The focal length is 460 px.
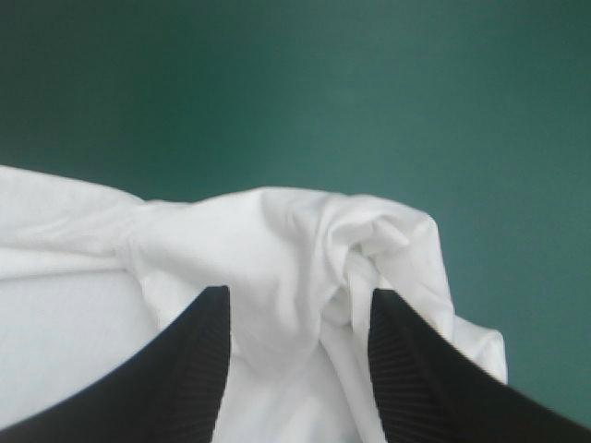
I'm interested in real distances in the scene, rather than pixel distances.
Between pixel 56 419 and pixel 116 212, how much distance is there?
8.97 inches

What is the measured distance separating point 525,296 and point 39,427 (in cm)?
24.2

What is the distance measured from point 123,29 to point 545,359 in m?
0.318

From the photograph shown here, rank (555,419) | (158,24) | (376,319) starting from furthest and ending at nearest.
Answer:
(158,24) > (376,319) > (555,419)

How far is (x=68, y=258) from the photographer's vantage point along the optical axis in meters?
0.273

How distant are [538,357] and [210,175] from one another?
20.6cm

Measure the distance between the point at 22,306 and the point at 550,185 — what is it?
0.310m

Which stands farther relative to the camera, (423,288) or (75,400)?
(423,288)

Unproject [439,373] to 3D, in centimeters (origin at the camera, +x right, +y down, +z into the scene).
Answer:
(2.5, 3.0, 7.9)

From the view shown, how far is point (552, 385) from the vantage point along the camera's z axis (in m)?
0.233

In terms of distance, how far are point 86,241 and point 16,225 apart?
49 millimetres

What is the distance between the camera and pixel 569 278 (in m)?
0.243

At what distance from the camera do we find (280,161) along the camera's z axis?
0.275m

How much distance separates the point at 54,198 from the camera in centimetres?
28.6

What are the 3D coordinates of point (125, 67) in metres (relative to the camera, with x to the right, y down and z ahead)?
(-0.110, -0.086, 0.300)

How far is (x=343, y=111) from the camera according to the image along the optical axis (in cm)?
27.6

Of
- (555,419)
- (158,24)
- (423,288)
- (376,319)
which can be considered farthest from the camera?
(158,24)

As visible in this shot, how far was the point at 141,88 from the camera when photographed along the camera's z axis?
0.295 meters

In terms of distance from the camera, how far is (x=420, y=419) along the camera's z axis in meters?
0.079

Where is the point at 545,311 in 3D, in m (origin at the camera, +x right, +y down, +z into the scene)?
(0.131, 0.058, 0.241)

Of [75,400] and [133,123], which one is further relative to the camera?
[133,123]

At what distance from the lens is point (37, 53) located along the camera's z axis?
30.9cm

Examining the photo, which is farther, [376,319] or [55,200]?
[55,200]
